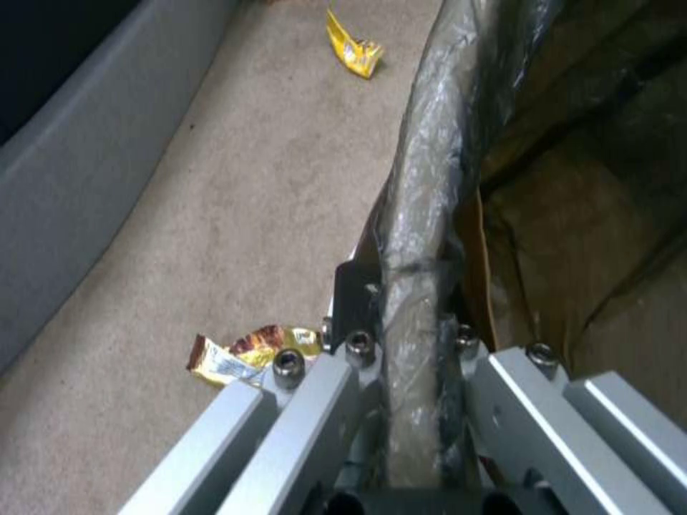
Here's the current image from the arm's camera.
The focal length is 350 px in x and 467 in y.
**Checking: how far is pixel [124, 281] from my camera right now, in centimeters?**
62 cm, roughly.

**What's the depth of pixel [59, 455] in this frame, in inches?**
It's about 19 in away.

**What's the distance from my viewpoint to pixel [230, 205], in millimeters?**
Close to 669 mm.

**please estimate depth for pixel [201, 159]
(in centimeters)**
Maybe 75 cm.

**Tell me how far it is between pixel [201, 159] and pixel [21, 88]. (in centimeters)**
~29 cm

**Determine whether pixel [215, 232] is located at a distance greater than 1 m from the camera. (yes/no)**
no

